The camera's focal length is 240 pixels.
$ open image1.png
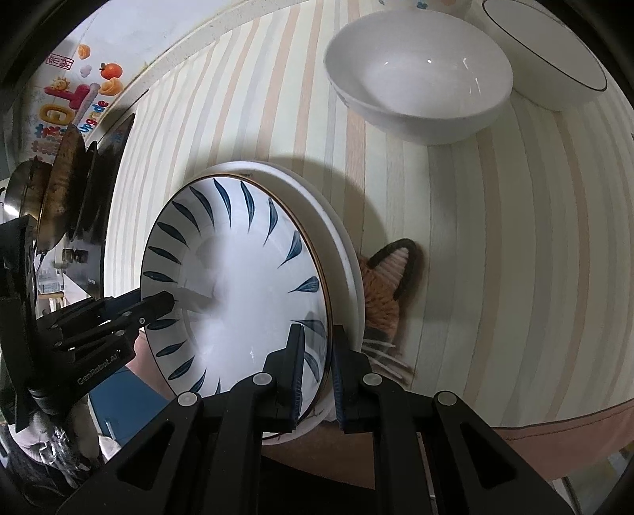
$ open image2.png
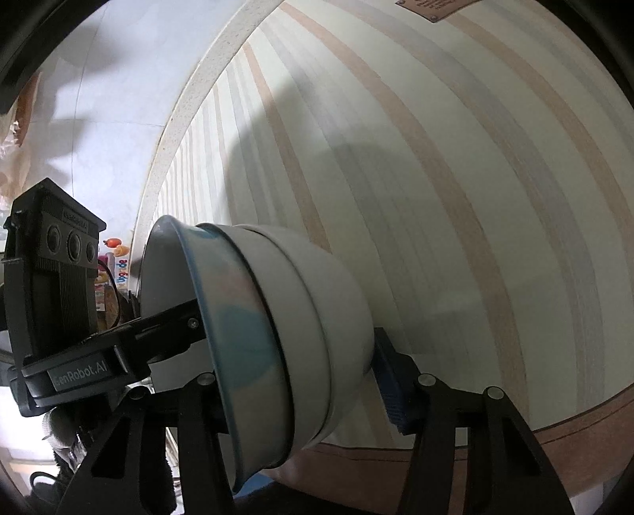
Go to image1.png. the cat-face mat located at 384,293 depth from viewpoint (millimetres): 148
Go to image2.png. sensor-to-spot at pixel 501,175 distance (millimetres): 69
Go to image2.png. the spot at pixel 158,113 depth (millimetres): 272
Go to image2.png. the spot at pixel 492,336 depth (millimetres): 75
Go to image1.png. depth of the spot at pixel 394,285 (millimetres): 146
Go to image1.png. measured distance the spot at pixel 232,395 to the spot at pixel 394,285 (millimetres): 112
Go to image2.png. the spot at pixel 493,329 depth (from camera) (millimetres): 75
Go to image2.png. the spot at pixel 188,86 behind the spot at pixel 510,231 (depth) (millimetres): 176
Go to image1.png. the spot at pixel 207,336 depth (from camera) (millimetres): 182
